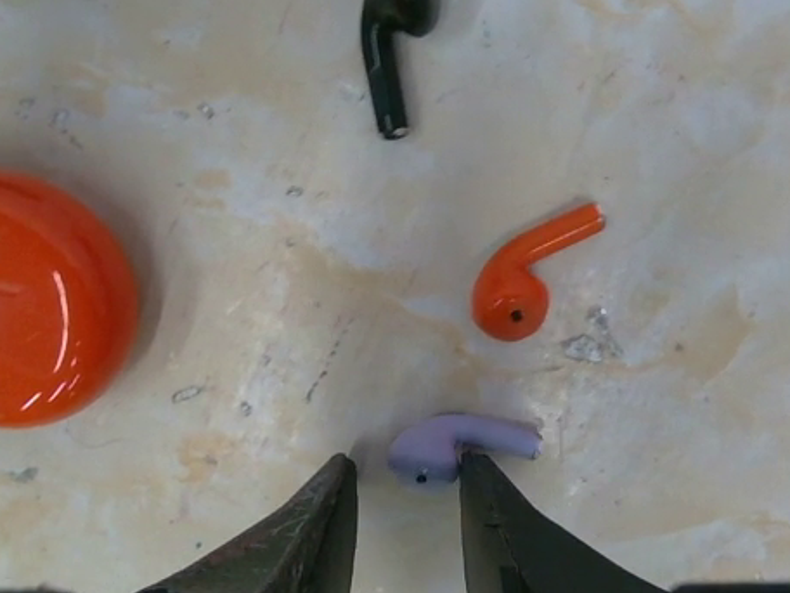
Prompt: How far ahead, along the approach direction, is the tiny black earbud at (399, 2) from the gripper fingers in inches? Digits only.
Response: 1.7

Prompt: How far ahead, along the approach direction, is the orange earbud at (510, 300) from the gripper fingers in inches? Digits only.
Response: 0.5

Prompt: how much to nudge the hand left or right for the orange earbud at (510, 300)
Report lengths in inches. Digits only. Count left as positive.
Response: -0.8

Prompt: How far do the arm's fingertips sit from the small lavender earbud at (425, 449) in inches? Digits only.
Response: 0.2

